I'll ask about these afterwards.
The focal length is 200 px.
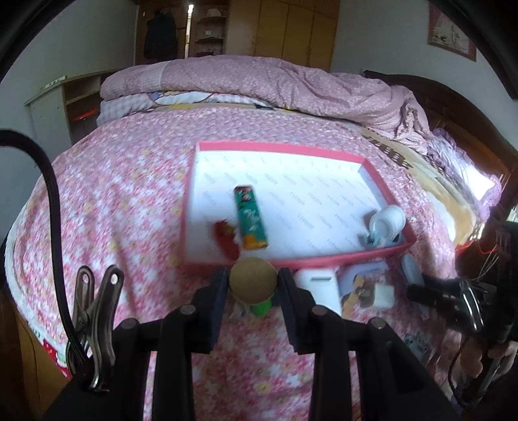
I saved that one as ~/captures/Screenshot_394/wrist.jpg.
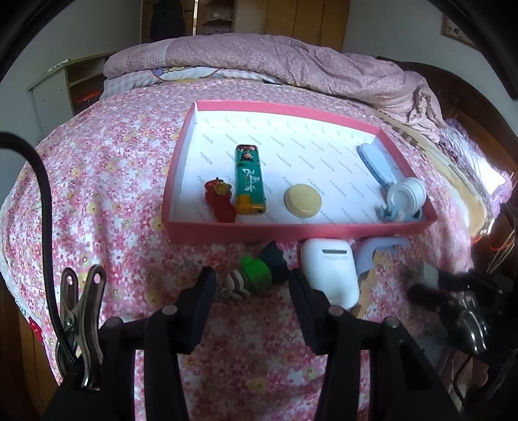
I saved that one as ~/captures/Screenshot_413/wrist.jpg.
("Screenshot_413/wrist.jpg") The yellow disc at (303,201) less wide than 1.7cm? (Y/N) N
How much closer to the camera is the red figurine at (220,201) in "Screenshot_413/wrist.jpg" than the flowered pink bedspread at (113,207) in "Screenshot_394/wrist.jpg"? 3.0cm
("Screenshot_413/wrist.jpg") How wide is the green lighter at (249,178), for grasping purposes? 2.3cm
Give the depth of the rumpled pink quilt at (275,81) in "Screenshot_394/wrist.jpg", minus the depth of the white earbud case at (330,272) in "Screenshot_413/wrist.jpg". 54.0cm
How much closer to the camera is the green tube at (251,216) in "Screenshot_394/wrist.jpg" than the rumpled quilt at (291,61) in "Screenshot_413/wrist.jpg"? 37.8cm
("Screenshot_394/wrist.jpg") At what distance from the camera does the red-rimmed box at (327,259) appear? 16.7cm
